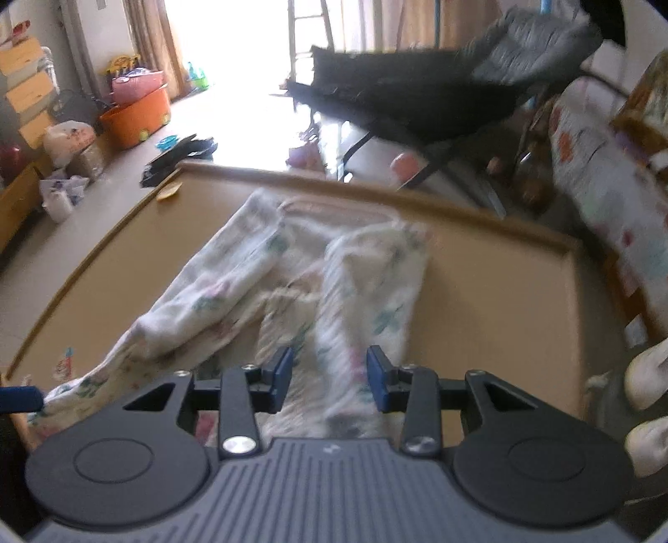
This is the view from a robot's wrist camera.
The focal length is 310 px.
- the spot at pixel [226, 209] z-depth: 29.3 centimetres
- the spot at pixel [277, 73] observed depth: 218.7 centimetres
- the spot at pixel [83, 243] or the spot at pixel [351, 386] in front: The spot at pixel [351, 386]
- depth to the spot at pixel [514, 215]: 93.3 centimetres
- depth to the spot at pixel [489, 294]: 21.0 centimetres
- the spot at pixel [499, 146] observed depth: 102.3 centimetres
